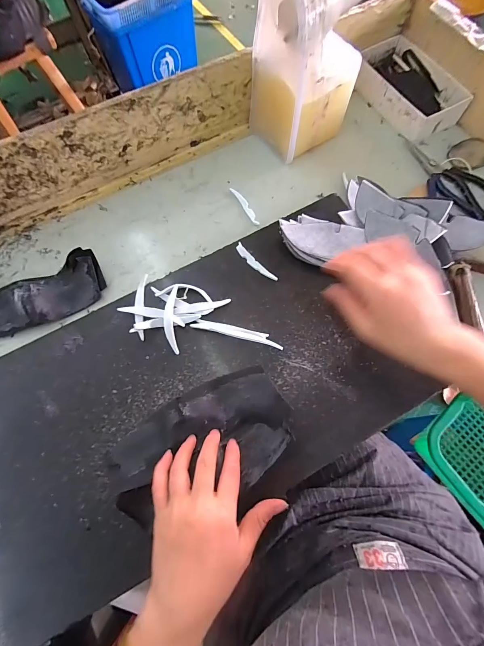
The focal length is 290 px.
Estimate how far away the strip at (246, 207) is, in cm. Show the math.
Edges: (232, 188), (258, 225)
Real span ≈ 7.2 cm
Apparent span = sqrt((258 - 232)^2 + (225 - 188)^2) = 45 px
Distance = focal length * real span / apparent span = 290 * 7.2 / 45 = 46.4 cm
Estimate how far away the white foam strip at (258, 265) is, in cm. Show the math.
Edges: (237, 244), (277, 281)
Real span ≈ 7.3 cm
Apparent span = sqrt((277 - 237)^2 + (281 - 244)^2) = 54 px
Distance = focal length * real span / apparent span = 290 * 7.3 / 54 = 39.2 cm
